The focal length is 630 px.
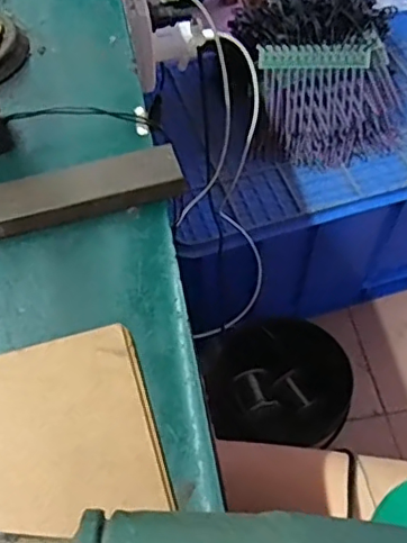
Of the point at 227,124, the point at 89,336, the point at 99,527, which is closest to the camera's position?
the point at 99,527

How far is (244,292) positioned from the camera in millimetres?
958

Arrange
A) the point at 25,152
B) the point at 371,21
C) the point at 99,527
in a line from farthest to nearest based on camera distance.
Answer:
the point at 371,21
the point at 25,152
the point at 99,527

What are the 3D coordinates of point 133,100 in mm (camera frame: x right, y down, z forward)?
(-48, -115, 425)

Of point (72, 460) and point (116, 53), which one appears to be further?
point (116, 53)

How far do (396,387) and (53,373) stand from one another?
3.040 ft

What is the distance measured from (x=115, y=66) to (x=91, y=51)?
27 mm

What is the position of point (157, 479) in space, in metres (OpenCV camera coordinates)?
(-0.021, 0.096, 0.287)

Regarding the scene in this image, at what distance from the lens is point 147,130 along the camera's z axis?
1.347 ft

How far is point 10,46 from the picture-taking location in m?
0.441

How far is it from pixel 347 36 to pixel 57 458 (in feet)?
2.864

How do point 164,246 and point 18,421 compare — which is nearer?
point 18,421

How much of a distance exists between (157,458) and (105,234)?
0.139 metres

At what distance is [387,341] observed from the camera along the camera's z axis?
1.184 m

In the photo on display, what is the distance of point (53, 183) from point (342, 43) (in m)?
0.742

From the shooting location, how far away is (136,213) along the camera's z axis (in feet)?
1.237

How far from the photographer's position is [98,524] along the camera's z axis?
149mm

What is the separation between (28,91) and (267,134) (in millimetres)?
616

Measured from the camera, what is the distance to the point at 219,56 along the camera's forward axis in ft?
2.217

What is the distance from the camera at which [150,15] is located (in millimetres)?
583

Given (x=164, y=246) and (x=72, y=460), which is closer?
(x=72, y=460)

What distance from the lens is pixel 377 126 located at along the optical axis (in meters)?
1.010

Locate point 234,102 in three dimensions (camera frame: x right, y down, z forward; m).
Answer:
(0.033, -0.186, 0.705)
